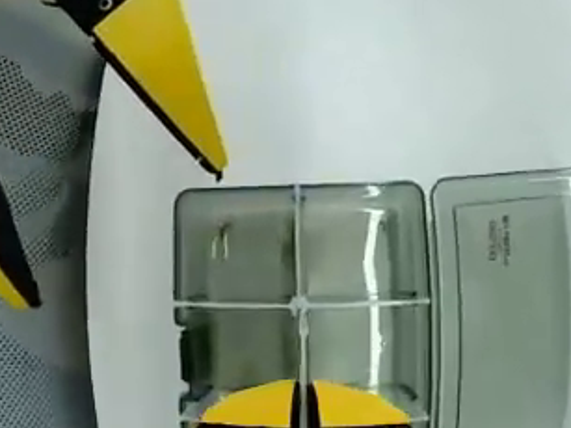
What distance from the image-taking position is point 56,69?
0.23 meters

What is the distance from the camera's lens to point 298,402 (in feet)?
0.30

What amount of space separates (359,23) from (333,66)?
4.0 centimetres

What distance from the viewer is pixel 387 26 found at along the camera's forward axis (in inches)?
9.44

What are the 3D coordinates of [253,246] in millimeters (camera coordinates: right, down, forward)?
(-18, 18, 220)

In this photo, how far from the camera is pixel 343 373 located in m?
0.20

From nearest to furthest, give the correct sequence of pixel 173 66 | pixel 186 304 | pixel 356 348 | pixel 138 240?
pixel 173 66
pixel 186 304
pixel 356 348
pixel 138 240

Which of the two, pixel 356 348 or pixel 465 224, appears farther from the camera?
pixel 356 348

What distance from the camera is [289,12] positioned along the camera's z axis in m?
0.25

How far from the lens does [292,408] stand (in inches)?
3.50

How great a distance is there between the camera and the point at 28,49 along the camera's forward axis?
0.682ft

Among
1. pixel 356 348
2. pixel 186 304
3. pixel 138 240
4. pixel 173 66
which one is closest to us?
pixel 173 66

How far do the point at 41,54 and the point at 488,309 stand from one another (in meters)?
0.31

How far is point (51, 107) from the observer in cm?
23.3

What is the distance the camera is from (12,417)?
0.18m

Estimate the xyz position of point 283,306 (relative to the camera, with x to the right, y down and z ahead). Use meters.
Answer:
(-0.001, 0.051, 0.213)

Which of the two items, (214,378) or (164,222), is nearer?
(214,378)

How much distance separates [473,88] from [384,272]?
0.441 ft

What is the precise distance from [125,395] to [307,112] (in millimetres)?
210

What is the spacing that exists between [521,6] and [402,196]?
0.21 m

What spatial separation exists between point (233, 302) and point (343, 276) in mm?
63

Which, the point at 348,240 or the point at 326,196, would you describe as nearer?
the point at 326,196

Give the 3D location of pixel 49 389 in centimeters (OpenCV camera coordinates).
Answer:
(-16.3, 12.2, 21.5)
